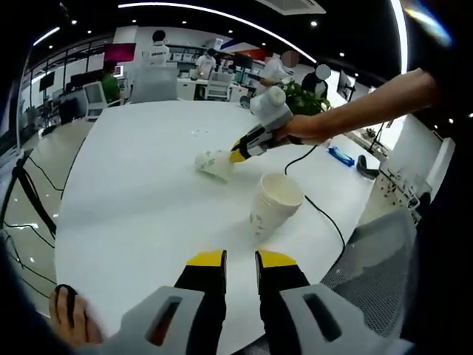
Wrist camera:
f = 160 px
<question>Moving the green plant seen at [303, 103] and the paper cup seen at [214, 163] only sideways so that one eclipses the other as seen from the camera, which does the eclipsing, the green plant seen at [303, 103] or the paper cup seen at [214, 163]?</question>
<answer>the paper cup</answer>
<question>Dragging the mouse pointer from the green plant seen at [303, 103] to the paper cup seen at [214, 163] in this image, which way would it move, left or right?</question>
<answer>left</answer>
<question>Would the lens need a longer focus distance for the green plant seen at [303, 103] than for the paper cup seen at [214, 163]?</question>
<answer>yes</answer>
<question>To put a marker next to the paper cup seen at [214, 163] on the side farthest from the green plant seen at [303, 103], should it go on the left or right of the paper cup seen at [214, 163] in the photo?</question>
<answer>left</answer>
